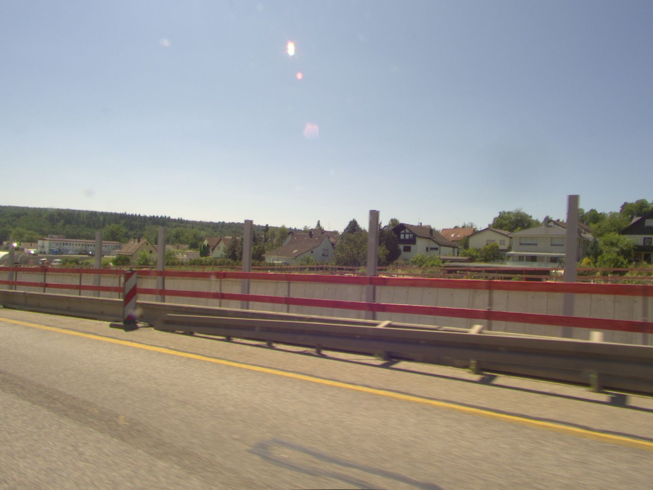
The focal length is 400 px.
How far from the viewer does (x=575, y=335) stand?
869cm

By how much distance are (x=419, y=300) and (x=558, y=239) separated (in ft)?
149

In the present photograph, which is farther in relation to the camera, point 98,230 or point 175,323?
point 98,230

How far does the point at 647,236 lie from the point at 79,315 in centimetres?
8025

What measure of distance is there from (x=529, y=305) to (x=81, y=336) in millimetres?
28258

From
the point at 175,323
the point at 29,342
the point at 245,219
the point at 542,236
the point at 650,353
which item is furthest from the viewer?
the point at 542,236

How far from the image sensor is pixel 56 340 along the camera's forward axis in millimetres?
7281

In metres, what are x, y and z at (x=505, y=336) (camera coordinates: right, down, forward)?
(13.02, 6.36, 28.59)

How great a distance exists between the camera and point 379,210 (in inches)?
459

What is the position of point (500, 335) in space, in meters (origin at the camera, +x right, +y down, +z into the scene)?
(12.69, 6.38, 28.81)

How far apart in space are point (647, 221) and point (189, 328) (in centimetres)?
7957

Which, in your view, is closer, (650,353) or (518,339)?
(650,353)

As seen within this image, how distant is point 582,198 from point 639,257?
7314cm

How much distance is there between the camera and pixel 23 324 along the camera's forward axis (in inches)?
357

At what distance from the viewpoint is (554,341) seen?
88.1 feet

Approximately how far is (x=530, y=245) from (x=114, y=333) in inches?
2854

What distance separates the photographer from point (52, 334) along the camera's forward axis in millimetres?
7913

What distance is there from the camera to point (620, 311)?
82.9ft

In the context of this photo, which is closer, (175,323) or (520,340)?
(175,323)

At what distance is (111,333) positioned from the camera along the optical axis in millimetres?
7918

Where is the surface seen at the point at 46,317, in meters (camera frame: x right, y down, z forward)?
(-6.79, 1.70, 9.89)

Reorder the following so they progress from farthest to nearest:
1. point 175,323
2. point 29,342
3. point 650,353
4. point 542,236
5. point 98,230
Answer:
point 542,236
point 650,353
point 98,230
point 175,323
point 29,342

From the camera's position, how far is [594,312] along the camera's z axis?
26023 millimetres
